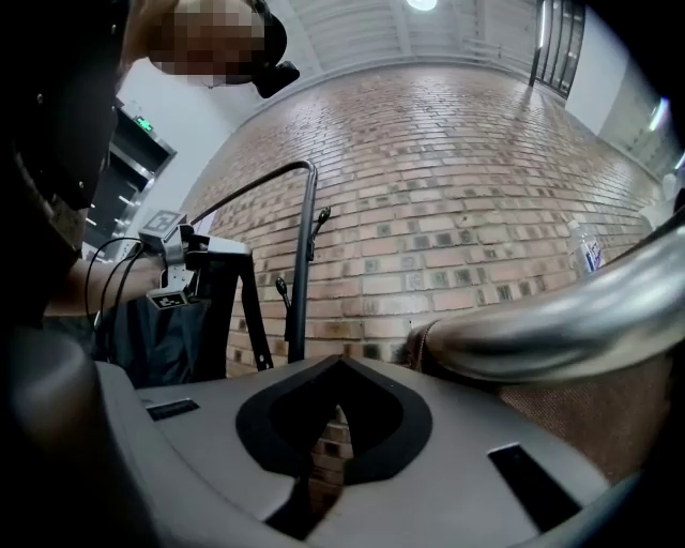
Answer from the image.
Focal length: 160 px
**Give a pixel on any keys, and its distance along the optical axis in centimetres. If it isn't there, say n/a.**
n/a

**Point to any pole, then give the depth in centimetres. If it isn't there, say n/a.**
(303, 267), 28.2cm

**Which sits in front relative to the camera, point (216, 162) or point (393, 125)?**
point (393, 125)

